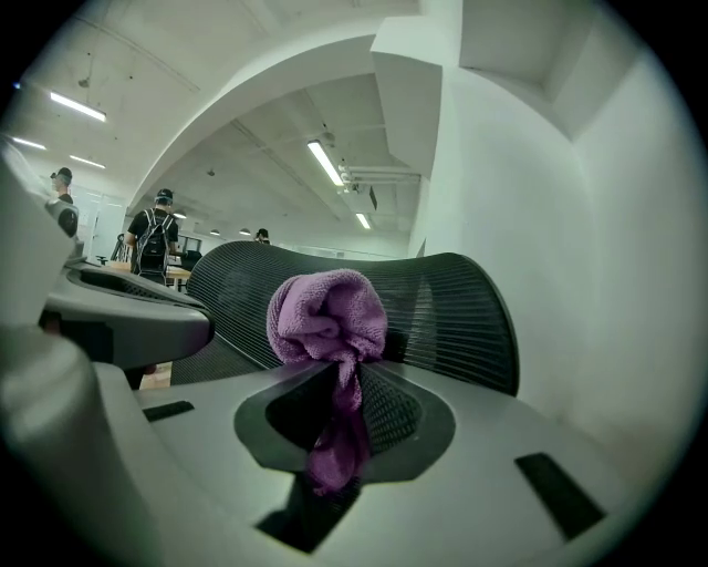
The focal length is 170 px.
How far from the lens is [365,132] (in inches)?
78.79

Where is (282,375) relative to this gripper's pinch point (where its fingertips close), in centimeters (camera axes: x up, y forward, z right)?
(0.5, -3.3, -2.6)

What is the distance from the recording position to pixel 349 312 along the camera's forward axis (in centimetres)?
10.5

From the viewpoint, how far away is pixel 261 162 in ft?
9.461

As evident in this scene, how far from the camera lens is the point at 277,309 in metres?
0.103

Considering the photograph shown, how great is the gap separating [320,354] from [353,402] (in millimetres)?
40

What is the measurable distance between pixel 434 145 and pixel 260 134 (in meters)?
3.311

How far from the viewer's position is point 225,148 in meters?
2.347

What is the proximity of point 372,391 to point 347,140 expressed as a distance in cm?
315.0

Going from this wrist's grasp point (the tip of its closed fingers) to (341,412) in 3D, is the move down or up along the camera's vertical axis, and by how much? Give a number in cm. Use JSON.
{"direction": "down", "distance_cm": 3.7}

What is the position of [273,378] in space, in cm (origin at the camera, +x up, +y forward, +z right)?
(-4.7, 6.9, -3.6)

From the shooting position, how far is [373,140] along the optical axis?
6.984ft

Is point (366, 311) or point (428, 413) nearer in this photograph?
point (428, 413)

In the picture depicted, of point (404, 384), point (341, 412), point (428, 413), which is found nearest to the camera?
point (428, 413)

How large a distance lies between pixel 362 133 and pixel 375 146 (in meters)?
0.326

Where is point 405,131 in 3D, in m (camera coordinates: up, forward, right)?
(0.462, 0.403, 0.178)

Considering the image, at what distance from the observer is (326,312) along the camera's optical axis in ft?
0.348

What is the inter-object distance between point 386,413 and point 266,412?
58mm

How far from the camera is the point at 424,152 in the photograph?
424mm

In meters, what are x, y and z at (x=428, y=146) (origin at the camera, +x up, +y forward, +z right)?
(0.393, 0.388, 0.238)

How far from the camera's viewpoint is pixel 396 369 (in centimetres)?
8.5

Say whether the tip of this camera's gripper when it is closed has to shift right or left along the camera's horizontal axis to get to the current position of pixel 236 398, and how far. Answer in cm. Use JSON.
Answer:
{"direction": "left", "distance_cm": 3.5}

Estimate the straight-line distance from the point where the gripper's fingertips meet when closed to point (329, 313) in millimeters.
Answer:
31

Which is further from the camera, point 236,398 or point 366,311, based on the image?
point 366,311

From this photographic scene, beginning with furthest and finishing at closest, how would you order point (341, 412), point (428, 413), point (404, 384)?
point (341, 412) > point (404, 384) > point (428, 413)
